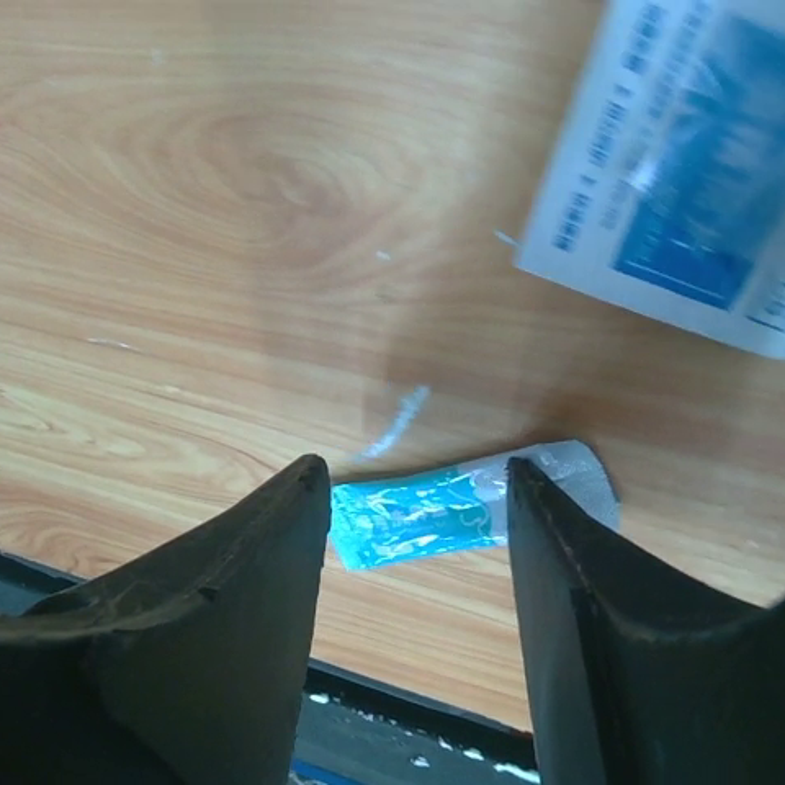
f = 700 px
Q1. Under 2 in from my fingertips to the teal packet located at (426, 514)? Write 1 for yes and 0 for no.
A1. 1

